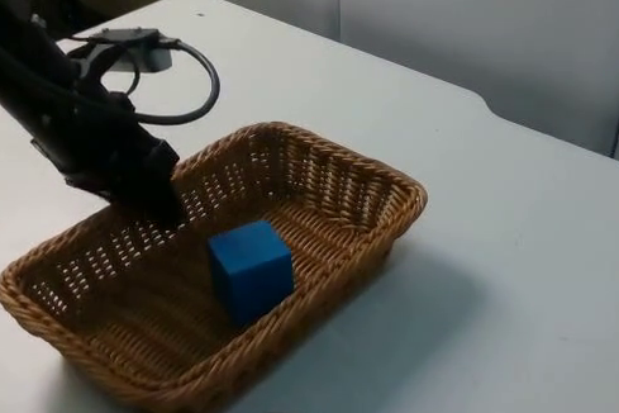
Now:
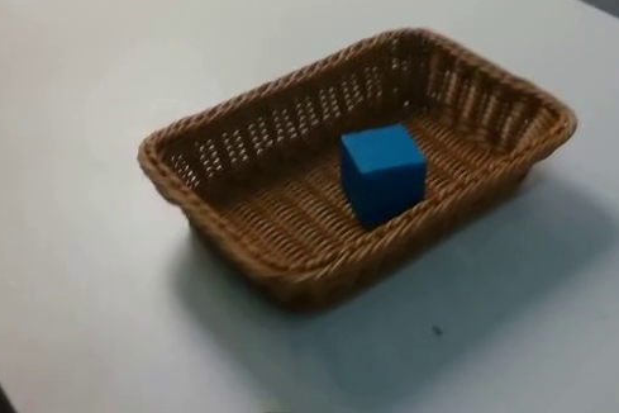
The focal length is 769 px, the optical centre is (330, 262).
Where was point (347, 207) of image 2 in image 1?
[220, 309]
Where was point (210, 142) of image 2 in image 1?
[74, 263]
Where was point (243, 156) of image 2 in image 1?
[110, 272]
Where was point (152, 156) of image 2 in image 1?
[11, 288]
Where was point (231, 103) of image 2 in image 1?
[91, 220]
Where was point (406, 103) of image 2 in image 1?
[270, 193]
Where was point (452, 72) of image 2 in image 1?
[309, 160]
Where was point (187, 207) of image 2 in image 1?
[51, 338]
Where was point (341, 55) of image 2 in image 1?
[198, 157]
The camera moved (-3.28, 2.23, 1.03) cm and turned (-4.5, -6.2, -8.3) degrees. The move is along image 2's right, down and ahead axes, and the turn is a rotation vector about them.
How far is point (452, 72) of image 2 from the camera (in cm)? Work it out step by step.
Same point in image 1: (309, 160)
Lens distortion: small
With the camera's turn undone = (309, 160) rotated by (4.5, 6.2, 8.3) degrees = (412, 101)
Shift in x = 412 - 452 = -40 px
Pixels from centre = 412 - 330 = 82 px
Depth = (focal length · move right - pixels from centre · move ahead) / shift = (769 · (-3.28) - 82 · 1.03) / (-40) = (-2522.32 - 84.46) / (-40) = -2606.78 / (-40) = 65.2 cm
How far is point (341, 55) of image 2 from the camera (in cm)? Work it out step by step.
Same point in image 1: (198, 157)
Lens distortion: small
With the camera's turn undone = (198, 157) rotated by (4.5, 6.2, 8.3) degrees = (302, 84)
Shift in x = 302 - 341 = -39 px
Pixels from centre = 302 - 330 = -28 px
Depth = (focal length · move right - pixels from centre · move ahead) / shift = (769 · (-3.28) - (-28) · 1.03) / (-39) = (-2522.32 - (-28.84)) / (-39) = -2493.48 / (-39) = 63.9 cm
